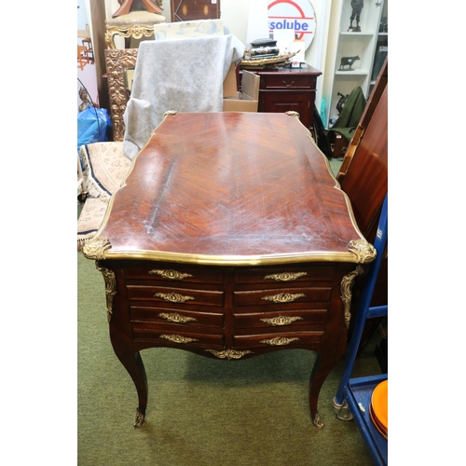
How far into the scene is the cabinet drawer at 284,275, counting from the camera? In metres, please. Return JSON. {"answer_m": 1.53}
